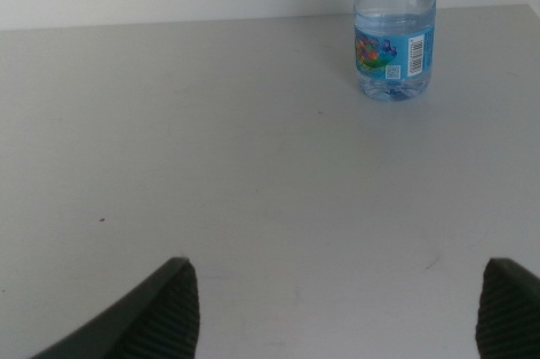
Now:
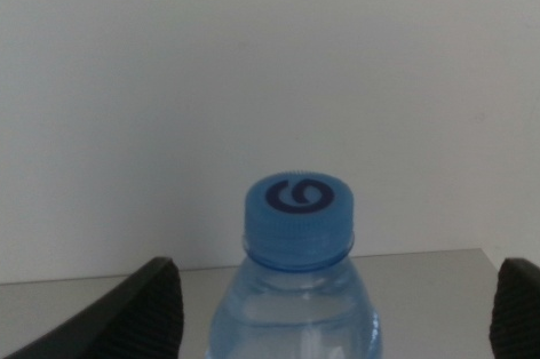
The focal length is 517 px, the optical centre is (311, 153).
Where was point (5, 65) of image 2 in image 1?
out of view
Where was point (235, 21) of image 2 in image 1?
out of view
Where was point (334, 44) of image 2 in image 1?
out of view
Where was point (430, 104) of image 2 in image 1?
out of view
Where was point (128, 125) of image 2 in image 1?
out of view
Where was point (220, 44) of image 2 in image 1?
out of view
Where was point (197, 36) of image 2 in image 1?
out of view
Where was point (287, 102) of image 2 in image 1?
out of view
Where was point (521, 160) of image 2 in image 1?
out of view
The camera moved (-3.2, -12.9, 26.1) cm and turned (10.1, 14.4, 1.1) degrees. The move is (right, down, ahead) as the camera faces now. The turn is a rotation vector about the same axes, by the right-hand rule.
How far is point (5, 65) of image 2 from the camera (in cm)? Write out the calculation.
In image 1: out of view, so can't triangulate
Estimated depth: about 28.5 cm
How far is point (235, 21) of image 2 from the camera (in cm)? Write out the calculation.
In image 1: out of view, so can't triangulate
Estimated depth: about 29.4 cm
